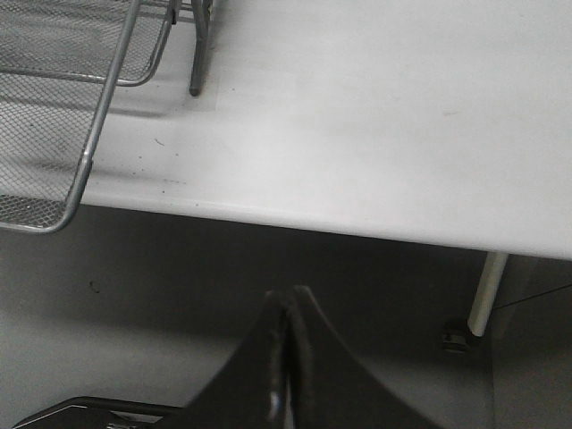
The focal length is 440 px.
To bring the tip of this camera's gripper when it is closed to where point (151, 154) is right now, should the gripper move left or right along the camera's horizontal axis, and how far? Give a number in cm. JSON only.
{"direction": "left", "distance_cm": 12.2}

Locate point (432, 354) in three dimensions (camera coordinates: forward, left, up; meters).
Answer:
(1.022, -0.344, -0.346)

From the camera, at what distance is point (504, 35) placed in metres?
0.459

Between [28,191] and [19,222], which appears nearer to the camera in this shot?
[19,222]

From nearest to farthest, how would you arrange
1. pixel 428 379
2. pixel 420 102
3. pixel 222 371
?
pixel 222 371
pixel 420 102
pixel 428 379

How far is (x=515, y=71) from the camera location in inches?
17.43

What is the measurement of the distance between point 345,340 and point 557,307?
1.466 feet

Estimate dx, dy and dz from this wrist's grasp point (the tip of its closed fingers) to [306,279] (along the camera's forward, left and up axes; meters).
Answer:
(0.968, -0.054, -0.153)

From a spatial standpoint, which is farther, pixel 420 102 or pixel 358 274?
pixel 358 274

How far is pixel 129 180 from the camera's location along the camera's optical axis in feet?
1.278

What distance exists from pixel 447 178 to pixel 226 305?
770 millimetres

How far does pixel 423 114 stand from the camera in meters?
0.421

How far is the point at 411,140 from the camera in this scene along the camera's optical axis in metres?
0.410

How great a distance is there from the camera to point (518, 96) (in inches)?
16.99

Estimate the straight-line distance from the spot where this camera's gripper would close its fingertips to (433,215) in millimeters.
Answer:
297

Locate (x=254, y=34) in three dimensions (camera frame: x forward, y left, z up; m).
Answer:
(0.452, 0.030, 0.174)

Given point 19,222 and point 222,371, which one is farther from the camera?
point 19,222

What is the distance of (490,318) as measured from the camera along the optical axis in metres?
1.016

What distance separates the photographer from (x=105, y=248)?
110.6 centimetres

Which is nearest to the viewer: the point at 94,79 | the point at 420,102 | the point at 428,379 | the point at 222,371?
the point at 222,371

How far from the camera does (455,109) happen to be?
0.424 m

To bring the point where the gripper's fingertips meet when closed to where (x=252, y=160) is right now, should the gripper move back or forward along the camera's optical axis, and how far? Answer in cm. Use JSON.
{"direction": "forward", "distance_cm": 28.3}

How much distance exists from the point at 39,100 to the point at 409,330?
0.907 meters

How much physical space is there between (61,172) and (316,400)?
0.387 meters

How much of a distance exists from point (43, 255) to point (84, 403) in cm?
37.6

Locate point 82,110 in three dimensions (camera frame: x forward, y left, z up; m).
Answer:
(0.415, 0.187, 0.088)

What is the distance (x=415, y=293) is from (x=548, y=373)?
1.149ft
